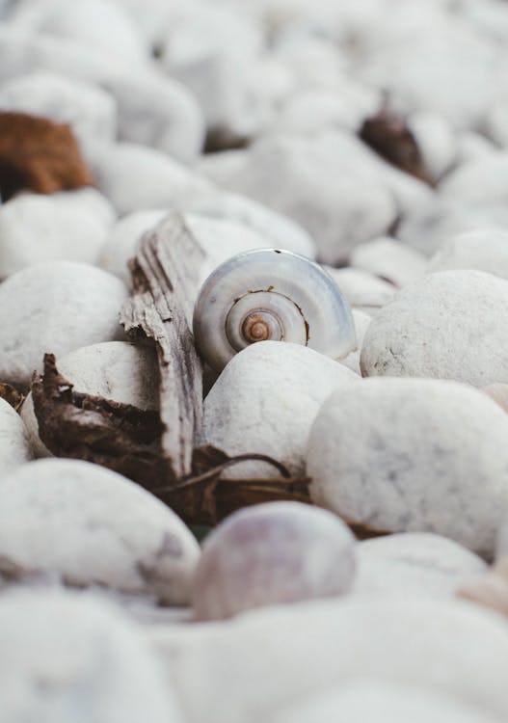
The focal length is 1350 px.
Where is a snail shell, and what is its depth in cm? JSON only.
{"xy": [271, 307], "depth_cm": 27.3}
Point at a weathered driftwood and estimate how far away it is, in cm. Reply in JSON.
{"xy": [179, 399], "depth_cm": 24.7}
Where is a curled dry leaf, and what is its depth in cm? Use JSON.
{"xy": [146, 452], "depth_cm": 23.3}
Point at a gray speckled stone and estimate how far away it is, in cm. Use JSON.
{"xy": [414, 565], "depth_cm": 21.0}
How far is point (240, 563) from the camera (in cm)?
19.2
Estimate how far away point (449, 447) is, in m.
0.222
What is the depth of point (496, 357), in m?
0.265
